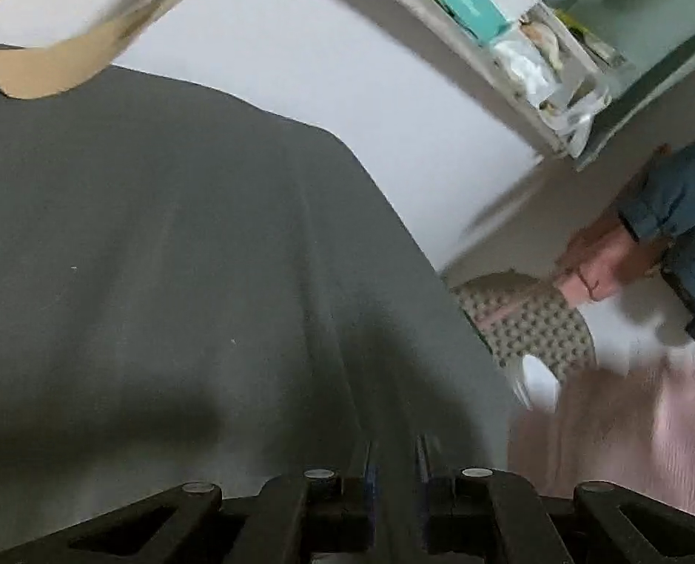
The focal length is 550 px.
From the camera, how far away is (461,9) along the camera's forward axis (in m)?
0.60

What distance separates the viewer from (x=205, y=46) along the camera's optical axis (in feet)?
1.15

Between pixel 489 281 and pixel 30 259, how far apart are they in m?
1.46

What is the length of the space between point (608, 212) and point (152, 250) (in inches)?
49.29

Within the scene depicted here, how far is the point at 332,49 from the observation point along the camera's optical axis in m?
0.43

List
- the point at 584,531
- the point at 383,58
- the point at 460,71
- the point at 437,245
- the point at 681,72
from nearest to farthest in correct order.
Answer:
the point at 584,531 < the point at 383,58 < the point at 460,71 < the point at 681,72 < the point at 437,245

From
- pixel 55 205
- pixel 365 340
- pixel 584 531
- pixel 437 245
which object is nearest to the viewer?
pixel 584 531

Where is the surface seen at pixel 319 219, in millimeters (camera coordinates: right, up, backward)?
(-19, 42, -369)

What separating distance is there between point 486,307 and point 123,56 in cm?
126.5

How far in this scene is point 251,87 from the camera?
0.42 meters

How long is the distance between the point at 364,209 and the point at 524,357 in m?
0.89

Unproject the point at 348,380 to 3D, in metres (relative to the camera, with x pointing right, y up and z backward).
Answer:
(0.000, -0.051, -0.285)

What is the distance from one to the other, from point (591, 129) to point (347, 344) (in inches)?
36.19

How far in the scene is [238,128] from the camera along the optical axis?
35.8 cm

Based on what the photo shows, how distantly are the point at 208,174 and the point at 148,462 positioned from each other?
17.5 centimetres

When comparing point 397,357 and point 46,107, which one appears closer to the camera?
point 46,107

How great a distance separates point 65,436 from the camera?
0.494ft

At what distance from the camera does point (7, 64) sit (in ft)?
0.69

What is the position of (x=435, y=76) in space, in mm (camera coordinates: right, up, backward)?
(92, 224, -567)

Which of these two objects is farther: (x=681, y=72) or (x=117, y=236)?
(x=681, y=72)

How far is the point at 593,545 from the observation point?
76mm

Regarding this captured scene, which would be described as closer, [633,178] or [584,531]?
[584,531]

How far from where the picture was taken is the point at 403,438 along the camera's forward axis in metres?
0.29
